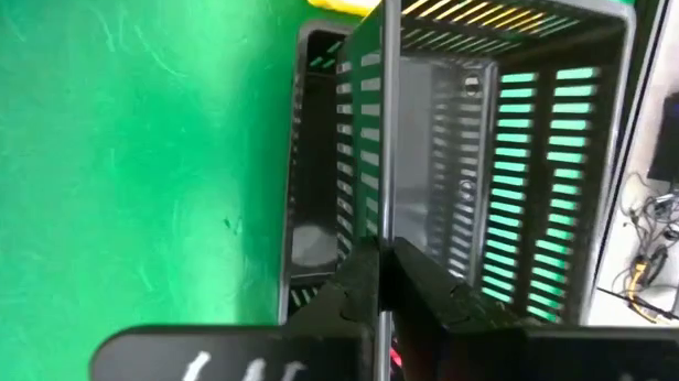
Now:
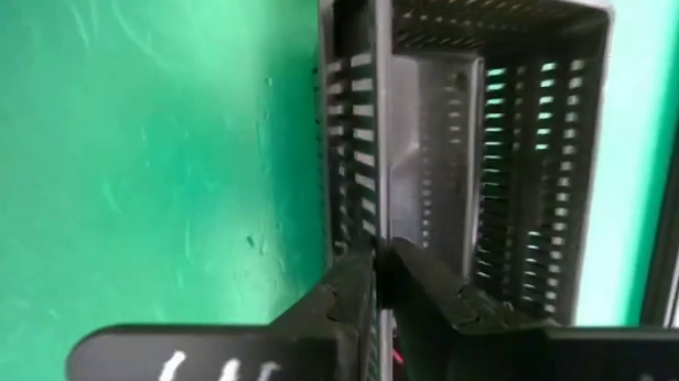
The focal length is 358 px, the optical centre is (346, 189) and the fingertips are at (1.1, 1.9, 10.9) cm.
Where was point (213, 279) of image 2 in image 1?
[192, 252]
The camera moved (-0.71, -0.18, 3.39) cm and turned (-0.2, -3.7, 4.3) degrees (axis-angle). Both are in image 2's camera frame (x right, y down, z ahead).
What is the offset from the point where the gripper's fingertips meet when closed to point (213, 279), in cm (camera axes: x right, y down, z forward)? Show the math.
In image 1: (192, 252)
Lens distortion: small
Corrected for the turn = (192, 252) rotated by (0.2, 3.7, -4.3) degrees = (224, 259)
Shift in y = 259 − 279 = -20 px
Pixels from centre = 259 − 189 = 70 px
Depth = (focal length × move down − pixels from centre × move ahead) / shift = (358 × (-0.18) − 70 × 3.39) / (-20) = (-64.44 − 237.3) / (-20) = -301.74 / (-20) = 15.1 cm
Right of the camera = (x − centre x) × depth / focal length = (213 − 346) × 15.1 / 358 = -5.6 cm
Down from the camera = (y − centre y) × depth / focal length = (279 − 189) × 15.1 / 358 = 3.8 cm
Offset = (right, down, depth) − fingertips = (-5.6, 3.8, 15.1) − (1.1, 1.9, 10.9) = (-6.7, 1.9, 4.2) cm
Would closing now pinch that exact spot? no
